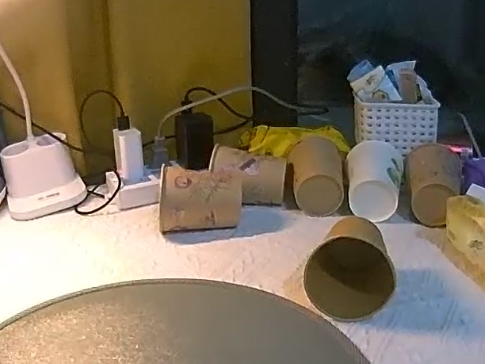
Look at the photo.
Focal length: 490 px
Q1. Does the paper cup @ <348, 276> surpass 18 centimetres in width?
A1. No.

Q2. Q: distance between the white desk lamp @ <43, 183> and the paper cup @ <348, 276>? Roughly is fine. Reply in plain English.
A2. A string stretched from the white desk lamp @ <43, 183> to the paper cup @ <348, 276> would measure 41 centimetres.

